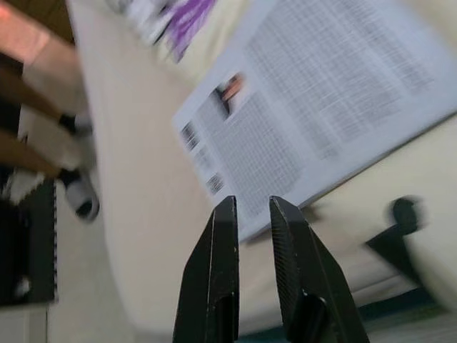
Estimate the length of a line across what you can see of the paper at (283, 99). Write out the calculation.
True size ≈ 21.1 cm
Opposite edges: (190, 157), (418, 17)
Size in the image = sqrt((418 - 190)^2 + (157 - 17)^2) = 268 px
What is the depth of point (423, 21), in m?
0.178
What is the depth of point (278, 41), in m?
0.223
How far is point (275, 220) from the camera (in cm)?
10.1
